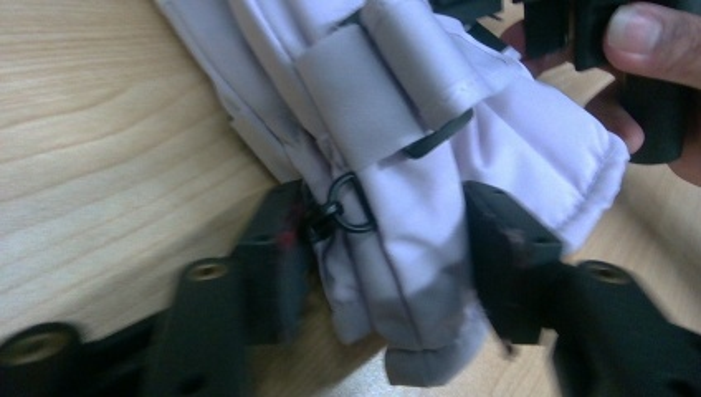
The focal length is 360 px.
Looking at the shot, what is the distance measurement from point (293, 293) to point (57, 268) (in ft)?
0.18

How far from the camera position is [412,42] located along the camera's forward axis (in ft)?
0.25

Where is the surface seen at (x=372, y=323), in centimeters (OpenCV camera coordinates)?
(0.5, 3.0, 8.7)

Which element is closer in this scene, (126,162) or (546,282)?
(546,282)

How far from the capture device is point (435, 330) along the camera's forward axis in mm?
82

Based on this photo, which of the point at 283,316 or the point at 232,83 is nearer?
the point at 283,316

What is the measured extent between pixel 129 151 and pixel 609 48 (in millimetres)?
162

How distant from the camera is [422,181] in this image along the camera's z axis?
8.6cm

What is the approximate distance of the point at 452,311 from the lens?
84 millimetres

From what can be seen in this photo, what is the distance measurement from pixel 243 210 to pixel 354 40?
57mm

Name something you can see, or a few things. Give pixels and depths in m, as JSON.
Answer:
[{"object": "bunched cuff", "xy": [414, 124], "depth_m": 0.080}]

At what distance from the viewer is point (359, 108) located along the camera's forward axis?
0.265 feet

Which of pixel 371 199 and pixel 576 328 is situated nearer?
pixel 576 328

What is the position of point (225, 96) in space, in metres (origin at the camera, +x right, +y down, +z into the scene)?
(-0.040, -0.032, 0.114)

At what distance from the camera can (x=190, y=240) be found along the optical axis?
9.6 cm

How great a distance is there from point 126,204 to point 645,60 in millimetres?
172

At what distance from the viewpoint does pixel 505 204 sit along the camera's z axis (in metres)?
0.09

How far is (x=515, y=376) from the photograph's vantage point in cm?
12.5
